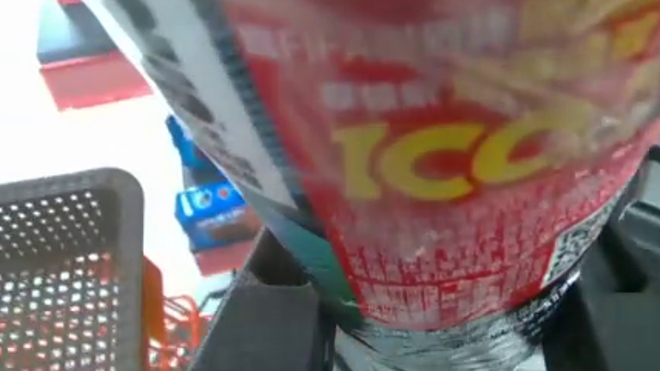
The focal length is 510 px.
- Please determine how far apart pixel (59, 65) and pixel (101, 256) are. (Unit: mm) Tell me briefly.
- About 162 millimeters, straight-line.
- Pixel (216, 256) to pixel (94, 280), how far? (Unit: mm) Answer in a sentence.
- My estimate is 335 millimeters.
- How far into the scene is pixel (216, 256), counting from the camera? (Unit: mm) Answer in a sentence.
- It's roughly 782 millimeters from the lens.
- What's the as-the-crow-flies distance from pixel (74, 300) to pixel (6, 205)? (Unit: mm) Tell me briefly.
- Just about 93 millimeters.
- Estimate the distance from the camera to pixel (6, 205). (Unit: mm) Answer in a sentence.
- I'd say 413 millimeters.
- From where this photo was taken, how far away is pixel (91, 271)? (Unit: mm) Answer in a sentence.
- The depth is 453 millimeters.
